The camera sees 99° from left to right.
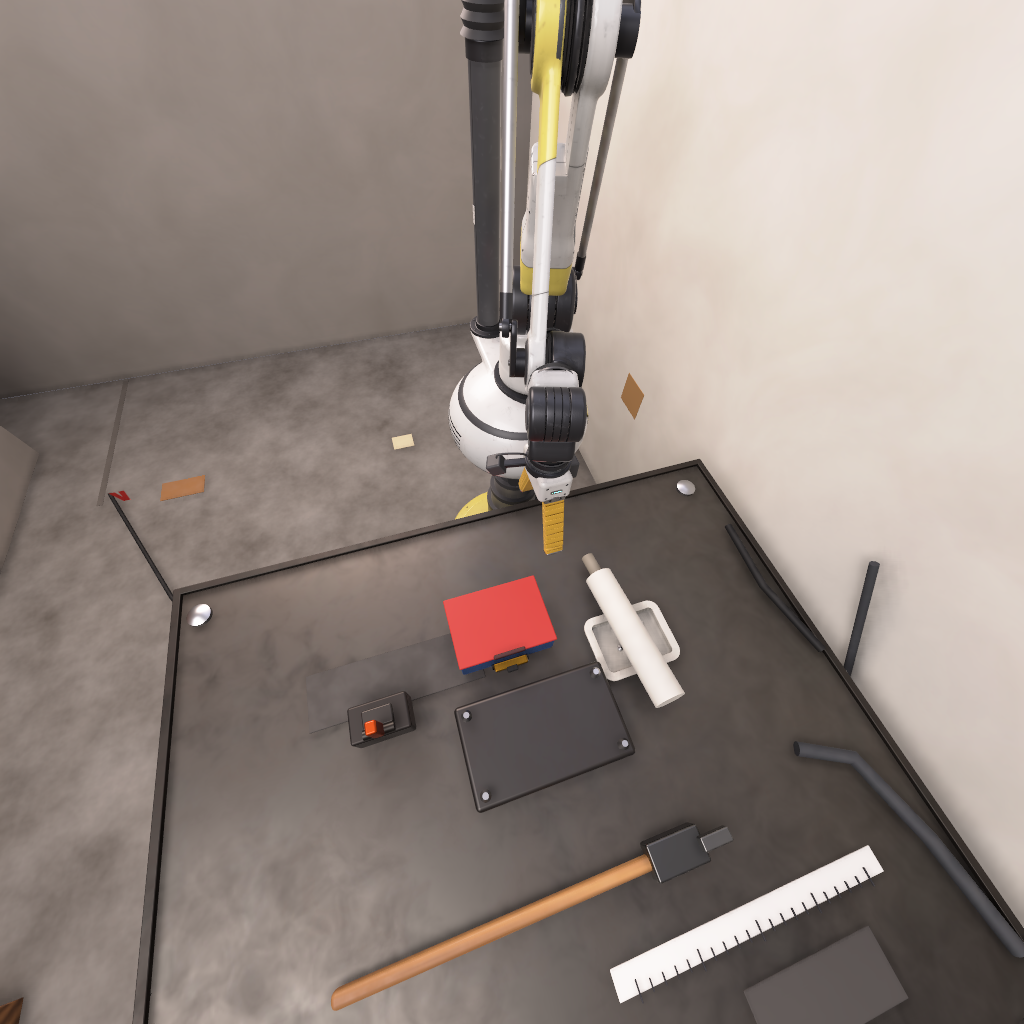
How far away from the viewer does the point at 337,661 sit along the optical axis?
82.4cm

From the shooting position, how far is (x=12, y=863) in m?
1.26

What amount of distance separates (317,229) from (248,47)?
23.46 inches

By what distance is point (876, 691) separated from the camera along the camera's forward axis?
898mm

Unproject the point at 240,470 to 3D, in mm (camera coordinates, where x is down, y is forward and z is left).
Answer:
(-195, 2030, 1276)

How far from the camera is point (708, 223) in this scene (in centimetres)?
102.5

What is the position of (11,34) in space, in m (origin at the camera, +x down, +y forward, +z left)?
(-1.498, 1.354, 1.570)

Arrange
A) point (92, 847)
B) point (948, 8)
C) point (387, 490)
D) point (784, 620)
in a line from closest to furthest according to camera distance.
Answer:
point (948, 8), point (784, 620), point (92, 847), point (387, 490)

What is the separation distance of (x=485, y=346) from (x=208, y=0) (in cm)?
163.9

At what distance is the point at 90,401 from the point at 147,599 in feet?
4.26

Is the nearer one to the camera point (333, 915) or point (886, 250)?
point (333, 915)

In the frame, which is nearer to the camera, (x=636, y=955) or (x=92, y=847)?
(x=636, y=955)

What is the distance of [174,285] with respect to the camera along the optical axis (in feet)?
6.69

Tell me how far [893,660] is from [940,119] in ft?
2.89

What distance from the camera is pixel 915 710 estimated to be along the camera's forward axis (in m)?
0.83

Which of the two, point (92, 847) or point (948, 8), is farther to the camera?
point (92, 847)

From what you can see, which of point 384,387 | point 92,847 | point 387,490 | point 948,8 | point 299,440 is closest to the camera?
point 948,8

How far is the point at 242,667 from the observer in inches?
31.98

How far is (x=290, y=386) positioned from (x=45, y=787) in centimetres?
184.8

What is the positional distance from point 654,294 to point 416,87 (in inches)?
55.36

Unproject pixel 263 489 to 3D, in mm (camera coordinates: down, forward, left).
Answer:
(-103, 1978, 1138)

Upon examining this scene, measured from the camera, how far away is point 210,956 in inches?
23.92

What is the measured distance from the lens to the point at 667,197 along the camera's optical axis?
113.5 cm
